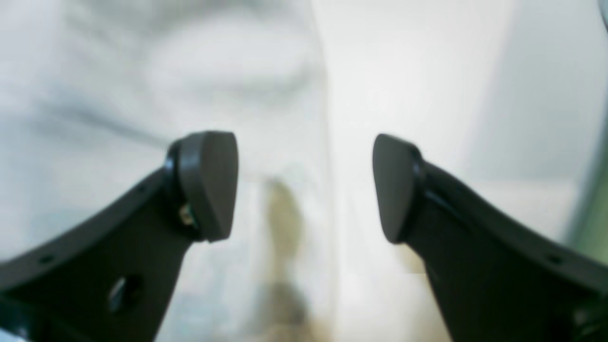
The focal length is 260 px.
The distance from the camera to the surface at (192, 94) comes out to 155 mm.
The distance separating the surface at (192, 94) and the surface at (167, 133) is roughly 27 mm.
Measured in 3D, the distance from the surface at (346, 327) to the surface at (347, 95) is 163 mm.
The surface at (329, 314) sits 183 mm from the camera.
